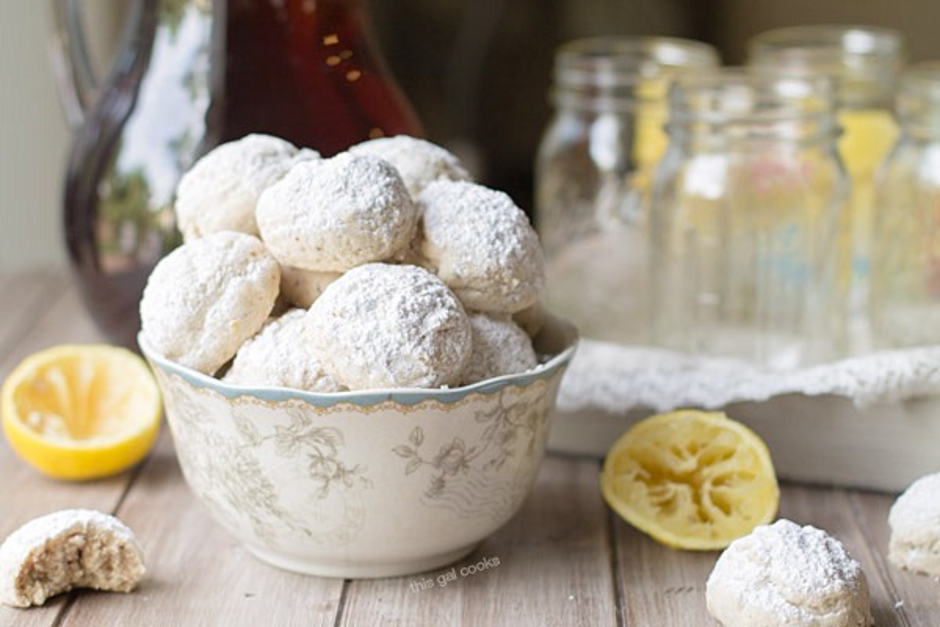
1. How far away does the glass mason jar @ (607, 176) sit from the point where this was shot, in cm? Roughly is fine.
Estimated at 94 cm.
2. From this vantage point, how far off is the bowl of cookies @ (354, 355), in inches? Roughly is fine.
Close to 26 in.
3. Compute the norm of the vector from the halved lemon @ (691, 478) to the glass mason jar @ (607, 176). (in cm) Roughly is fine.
The distance is about 25 cm.
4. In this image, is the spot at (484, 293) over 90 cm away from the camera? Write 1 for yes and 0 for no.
0
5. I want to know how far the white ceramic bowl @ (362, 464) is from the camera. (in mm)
The depth is 665 mm.
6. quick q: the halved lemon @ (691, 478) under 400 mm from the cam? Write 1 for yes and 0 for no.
0
